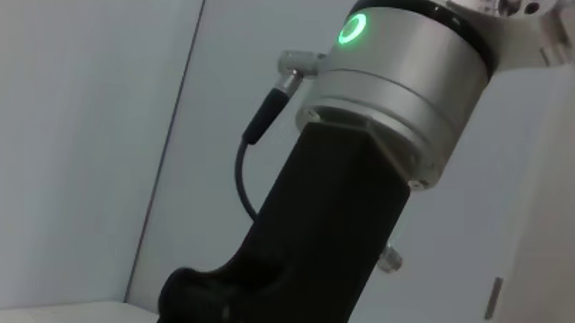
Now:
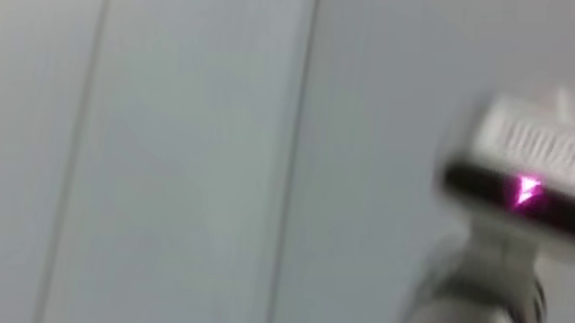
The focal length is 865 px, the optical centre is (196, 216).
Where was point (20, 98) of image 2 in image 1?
out of view
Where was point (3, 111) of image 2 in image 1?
out of view
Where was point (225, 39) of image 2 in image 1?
out of view
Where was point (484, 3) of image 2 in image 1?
out of view
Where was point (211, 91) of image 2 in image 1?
out of view
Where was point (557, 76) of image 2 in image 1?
out of view
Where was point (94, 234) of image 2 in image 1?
out of view
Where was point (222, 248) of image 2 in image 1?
out of view
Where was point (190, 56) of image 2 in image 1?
out of view
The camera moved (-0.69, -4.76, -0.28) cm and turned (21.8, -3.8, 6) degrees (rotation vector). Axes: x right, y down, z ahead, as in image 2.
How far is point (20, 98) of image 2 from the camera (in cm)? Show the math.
In image 1: out of view, so can't triangulate
Depth by eye ≈ 68.5 cm
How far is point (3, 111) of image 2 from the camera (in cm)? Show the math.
In image 1: out of view, so can't triangulate
Depth by eye ≈ 67.0 cm
